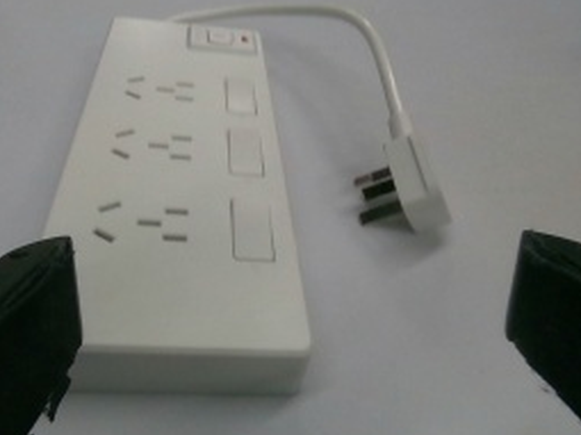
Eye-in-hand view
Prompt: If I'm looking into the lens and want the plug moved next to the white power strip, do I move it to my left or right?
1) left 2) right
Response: 2)

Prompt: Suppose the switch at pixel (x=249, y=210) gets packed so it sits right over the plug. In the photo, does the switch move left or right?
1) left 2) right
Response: 2)

